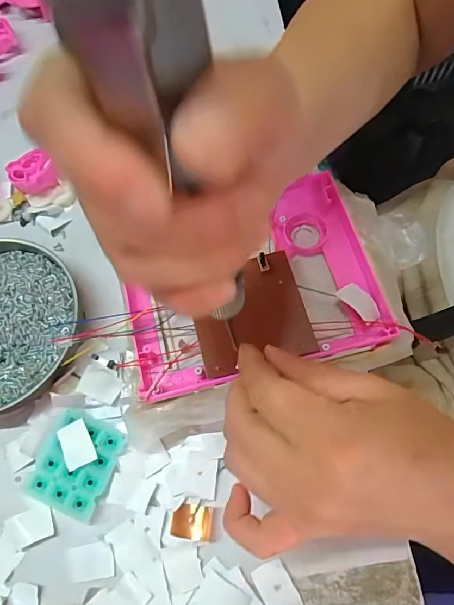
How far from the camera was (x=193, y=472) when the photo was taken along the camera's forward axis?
26.9 centimetres

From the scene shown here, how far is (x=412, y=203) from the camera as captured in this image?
424 mm

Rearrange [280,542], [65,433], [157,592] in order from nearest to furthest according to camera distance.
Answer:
[280,542]
[157,592]
[65,433]

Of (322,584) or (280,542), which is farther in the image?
(322,584)

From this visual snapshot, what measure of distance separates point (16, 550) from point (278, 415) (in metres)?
0.202

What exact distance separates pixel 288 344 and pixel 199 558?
143mm

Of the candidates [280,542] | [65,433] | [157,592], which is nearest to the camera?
[280,542]

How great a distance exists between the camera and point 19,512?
26.5 centimetres

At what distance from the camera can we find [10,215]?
365 mm

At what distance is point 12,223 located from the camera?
0.363m

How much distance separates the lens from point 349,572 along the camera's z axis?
24.8cm

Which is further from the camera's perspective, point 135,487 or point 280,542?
point 135,487

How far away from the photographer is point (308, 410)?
179 millimetres

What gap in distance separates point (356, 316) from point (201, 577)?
0.186m

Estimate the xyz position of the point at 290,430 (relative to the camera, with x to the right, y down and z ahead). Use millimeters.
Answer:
(27, 57, 182)

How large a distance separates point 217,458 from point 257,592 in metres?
0.080

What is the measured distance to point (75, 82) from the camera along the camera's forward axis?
0.100 metres

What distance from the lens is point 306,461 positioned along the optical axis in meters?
0.177

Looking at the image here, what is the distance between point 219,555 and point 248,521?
2.65 inches

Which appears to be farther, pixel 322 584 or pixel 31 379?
pixel 31 379

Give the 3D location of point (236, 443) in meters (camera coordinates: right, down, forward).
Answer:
(0.004, 0.070, 0.204)

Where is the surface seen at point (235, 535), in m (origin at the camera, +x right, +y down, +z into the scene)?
(0.004, 0.117, 0.205)
